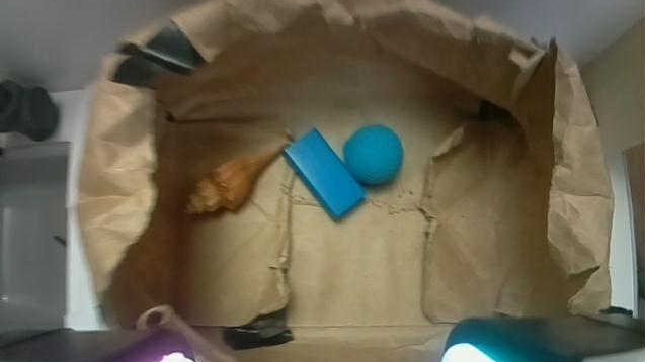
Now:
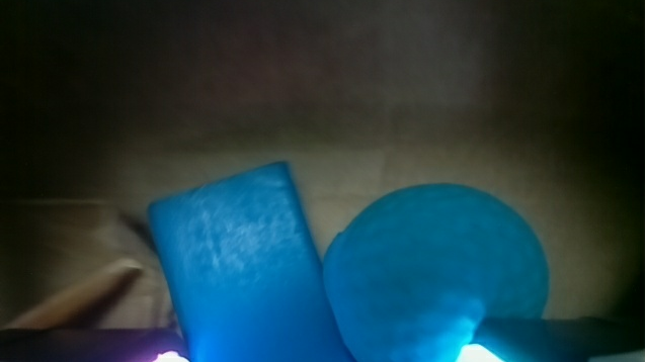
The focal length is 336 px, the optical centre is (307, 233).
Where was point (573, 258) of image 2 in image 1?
[416, 139]
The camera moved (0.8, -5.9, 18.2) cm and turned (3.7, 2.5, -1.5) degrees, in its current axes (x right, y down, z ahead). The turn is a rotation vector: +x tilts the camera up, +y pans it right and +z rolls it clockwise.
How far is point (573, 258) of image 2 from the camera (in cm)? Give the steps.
Match in image 1: (416, 139)
Lens distortion: too large to triangulate
Estimated depth ≈ 7.7 cm
